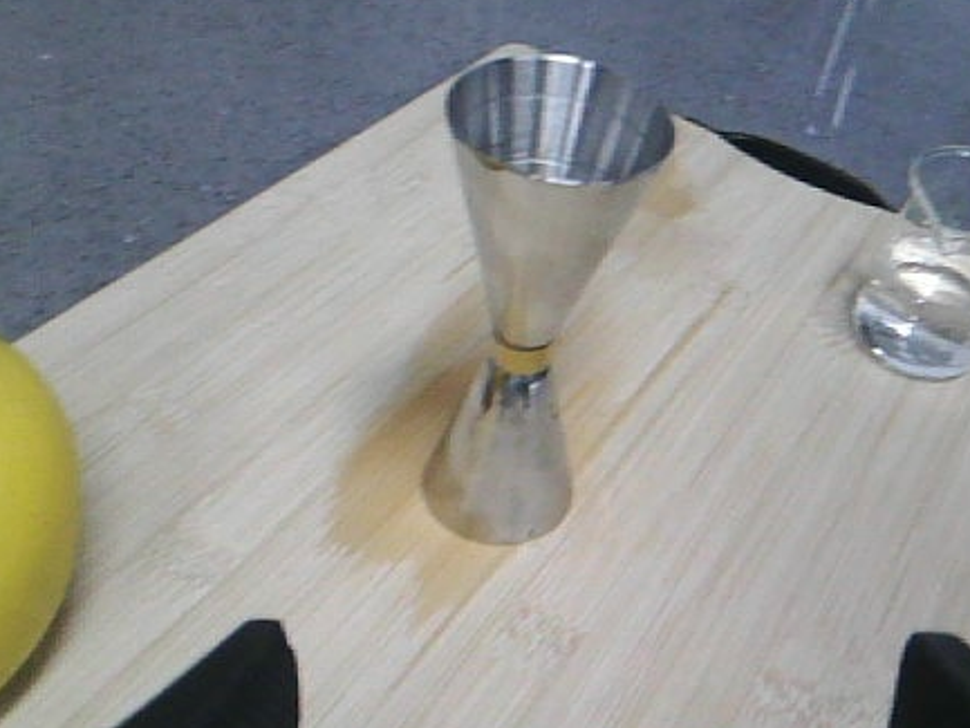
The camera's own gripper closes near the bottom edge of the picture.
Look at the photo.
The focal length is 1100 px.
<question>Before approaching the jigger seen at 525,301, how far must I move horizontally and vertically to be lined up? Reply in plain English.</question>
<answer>The in-plane displacement between the gripper axis and the jigger seen at 525,301 amounts to 0.6in to the left and 0.2in up.</answer>
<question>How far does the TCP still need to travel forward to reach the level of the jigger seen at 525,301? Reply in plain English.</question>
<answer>Along the tool axis, the jigger seen at 525,301 sits beyond the tool tip by 5.3in.</answer>
